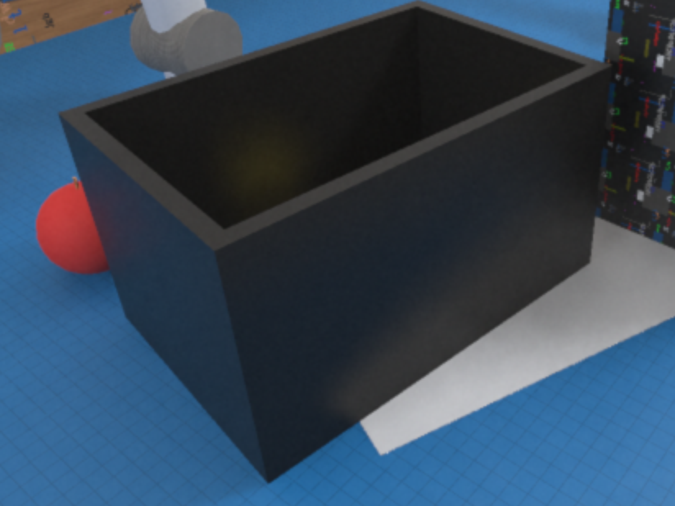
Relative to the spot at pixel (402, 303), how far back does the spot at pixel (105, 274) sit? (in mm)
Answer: Approx. 182 mm.
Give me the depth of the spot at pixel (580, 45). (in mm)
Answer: Approx. 945 mm.
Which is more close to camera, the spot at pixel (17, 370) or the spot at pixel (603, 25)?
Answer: The spot at pixel (17, 370).
